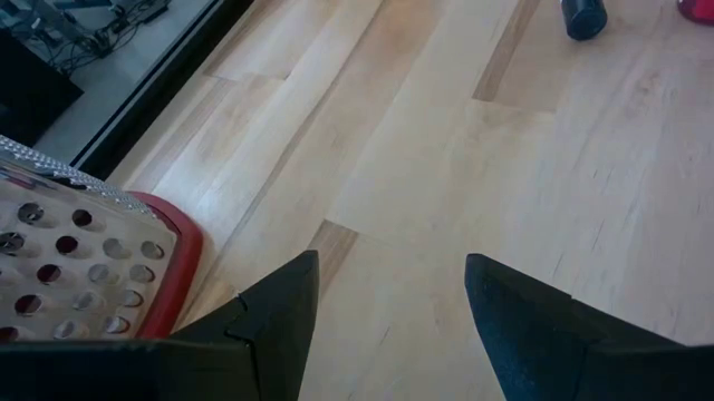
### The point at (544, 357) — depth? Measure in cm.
Approximately 6.8 cm.

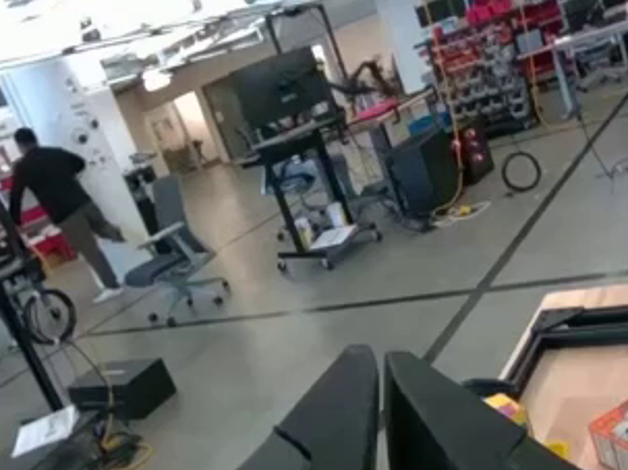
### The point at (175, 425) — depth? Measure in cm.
Approximately 282.8 cm.

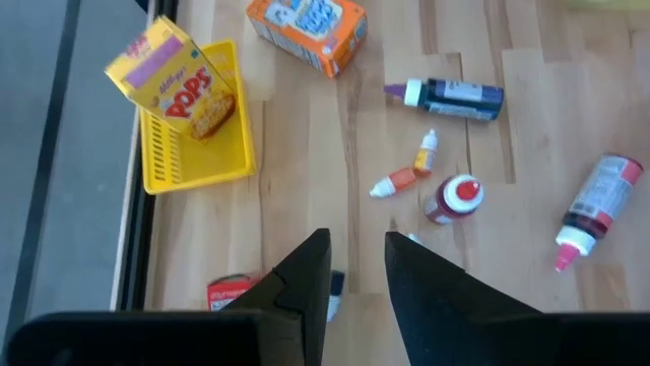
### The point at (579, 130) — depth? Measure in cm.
Approximately 34.1 cm.

